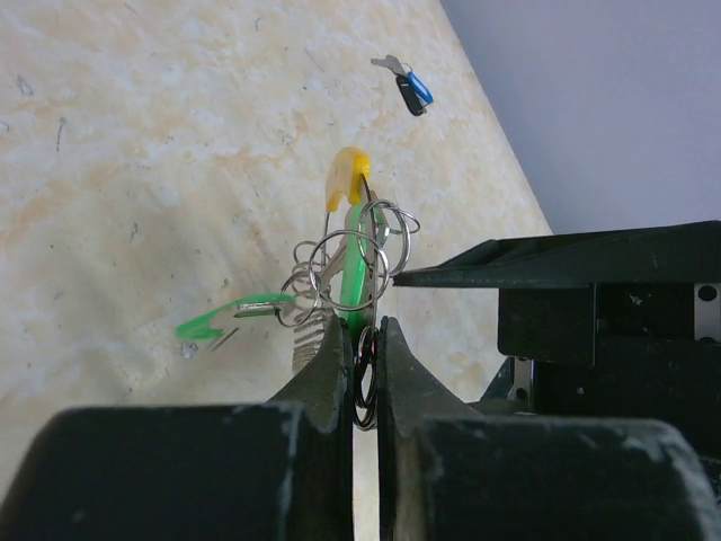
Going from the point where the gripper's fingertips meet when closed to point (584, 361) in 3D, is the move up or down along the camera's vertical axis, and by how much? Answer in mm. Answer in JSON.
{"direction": "down", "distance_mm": 21}

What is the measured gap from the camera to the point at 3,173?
0.19 metres

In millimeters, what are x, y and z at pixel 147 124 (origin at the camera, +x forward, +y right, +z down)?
(243, -122, -82)

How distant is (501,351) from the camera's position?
23.0 cm

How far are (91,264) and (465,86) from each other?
21.81 inches

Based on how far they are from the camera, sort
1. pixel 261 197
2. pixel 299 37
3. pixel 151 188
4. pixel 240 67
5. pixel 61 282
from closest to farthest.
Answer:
1. pixel 61 282
2. pixel 151 188
3. pixel 261 197
4. pixel 240 67
5. pixel 299 37

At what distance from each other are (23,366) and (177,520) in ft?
0.62

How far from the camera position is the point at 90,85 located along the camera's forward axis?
228mm

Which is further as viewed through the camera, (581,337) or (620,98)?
(620,98)

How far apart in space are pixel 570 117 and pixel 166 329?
674 millimetres

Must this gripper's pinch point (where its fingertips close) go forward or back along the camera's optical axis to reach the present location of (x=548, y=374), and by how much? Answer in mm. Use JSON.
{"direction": "forward", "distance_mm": 64}

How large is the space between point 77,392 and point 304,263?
14.2 centimetres

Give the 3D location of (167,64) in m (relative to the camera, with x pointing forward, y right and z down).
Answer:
(0.265, -0.121, -0.126)

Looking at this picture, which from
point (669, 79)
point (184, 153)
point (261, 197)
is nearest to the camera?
point (184, 153)

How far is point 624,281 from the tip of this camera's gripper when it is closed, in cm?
10.1

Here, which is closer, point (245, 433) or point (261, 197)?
point (245, 433)

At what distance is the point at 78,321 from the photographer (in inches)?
7.47

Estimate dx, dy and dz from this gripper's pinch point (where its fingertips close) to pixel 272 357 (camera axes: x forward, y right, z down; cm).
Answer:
(10.4, -5.5, 3.1)

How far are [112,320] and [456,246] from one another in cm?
33.0

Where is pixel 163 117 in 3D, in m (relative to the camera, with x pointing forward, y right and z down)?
(0.252, -0.117, -0.089)

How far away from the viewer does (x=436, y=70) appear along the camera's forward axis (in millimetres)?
559

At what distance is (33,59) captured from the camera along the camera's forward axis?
21.1 centimetres

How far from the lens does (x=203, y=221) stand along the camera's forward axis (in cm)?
25.0

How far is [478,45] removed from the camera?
0.71 m

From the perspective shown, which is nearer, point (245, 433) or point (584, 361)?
point (245, 433)

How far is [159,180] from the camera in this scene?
238 millimetres

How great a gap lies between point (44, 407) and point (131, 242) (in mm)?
82
